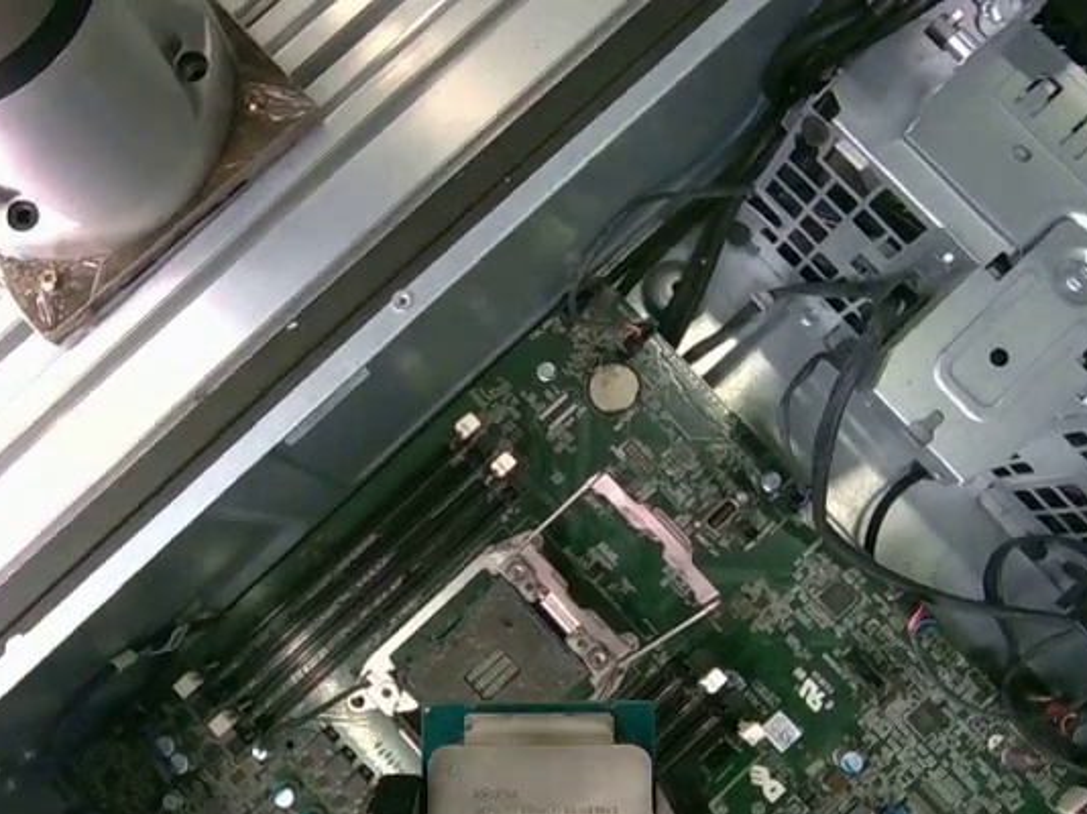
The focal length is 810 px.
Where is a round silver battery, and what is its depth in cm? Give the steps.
Location: (609, 383)
Edges: (587, 388), (640, 388)
Apparent span = 640 − 587 = 53 px
True span ≈ 2.1 cm
Distance from the camera = focal length × true span ÷ apparent span = 810 × 2.1 ÷ 53 = 32.1 cm
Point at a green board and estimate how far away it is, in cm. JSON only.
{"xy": [825, 611], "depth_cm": 32.1}
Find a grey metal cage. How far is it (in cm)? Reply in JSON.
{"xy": [1004, 344], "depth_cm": 24.5}
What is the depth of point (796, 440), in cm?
33.9
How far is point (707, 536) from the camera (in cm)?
32.4
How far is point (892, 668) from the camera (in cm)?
31.9
